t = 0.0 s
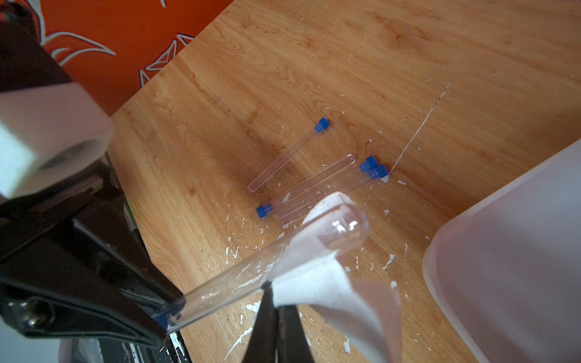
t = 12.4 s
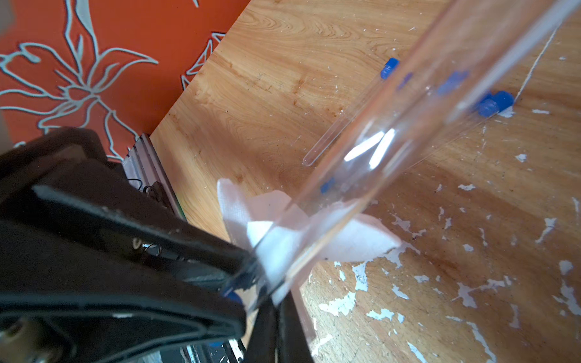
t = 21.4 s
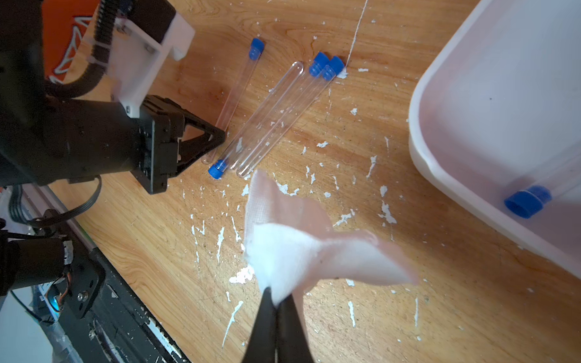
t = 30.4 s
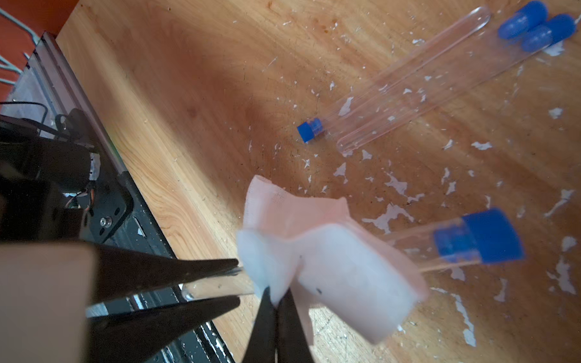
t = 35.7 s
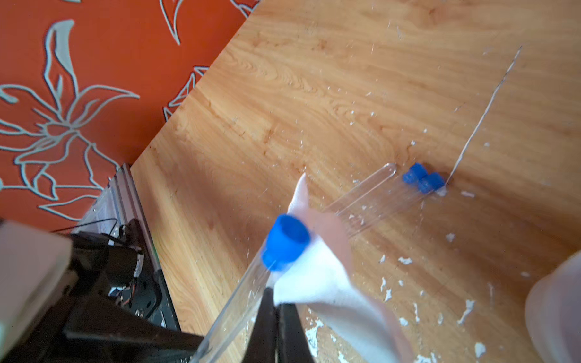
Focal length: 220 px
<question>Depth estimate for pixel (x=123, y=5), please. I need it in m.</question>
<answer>0.43</answer>
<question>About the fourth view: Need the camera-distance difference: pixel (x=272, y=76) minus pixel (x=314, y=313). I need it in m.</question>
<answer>0.03</answer>
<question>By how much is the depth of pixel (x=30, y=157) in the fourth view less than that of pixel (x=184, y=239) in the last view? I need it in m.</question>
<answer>0.16</answer>
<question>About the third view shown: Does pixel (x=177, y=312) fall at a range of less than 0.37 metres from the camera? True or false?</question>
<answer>True</answer>
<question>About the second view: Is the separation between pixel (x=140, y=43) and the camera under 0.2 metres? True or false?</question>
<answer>False</answer>
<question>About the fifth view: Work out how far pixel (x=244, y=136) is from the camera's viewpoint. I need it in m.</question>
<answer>0.39</answer>
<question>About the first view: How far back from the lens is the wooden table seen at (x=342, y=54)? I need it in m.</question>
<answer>0.40</answer>
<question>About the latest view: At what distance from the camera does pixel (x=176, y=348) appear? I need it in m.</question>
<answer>0.13</answer>
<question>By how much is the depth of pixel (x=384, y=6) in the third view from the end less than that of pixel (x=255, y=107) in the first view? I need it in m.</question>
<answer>0.17</answer>
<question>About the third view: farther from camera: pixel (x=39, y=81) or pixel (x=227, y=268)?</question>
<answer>pixel (x=227, y=268)</answer>
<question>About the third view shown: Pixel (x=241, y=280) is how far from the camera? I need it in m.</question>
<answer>0.24</answer>
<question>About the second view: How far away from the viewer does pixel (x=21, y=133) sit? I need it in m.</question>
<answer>0.43</answer>
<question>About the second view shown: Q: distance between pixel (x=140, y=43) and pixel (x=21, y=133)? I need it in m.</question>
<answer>0.31</answer>
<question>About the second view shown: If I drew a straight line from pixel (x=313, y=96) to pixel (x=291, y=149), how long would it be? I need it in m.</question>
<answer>0.09</answer>
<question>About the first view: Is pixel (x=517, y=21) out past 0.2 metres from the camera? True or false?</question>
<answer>True</answer>
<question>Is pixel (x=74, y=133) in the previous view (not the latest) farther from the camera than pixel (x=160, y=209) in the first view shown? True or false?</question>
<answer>False</answer>
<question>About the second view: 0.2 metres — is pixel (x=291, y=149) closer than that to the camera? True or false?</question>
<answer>False</answer>
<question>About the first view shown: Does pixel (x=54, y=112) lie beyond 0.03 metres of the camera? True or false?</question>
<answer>True</answer>
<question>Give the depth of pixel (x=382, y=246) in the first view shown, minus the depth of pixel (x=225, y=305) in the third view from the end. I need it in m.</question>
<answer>0.04</answer>
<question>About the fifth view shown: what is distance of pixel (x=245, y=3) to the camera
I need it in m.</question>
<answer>0.58</answer>
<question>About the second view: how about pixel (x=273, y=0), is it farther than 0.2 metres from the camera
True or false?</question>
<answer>True</answer>
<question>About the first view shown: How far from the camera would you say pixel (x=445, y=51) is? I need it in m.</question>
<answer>0.35</answer>
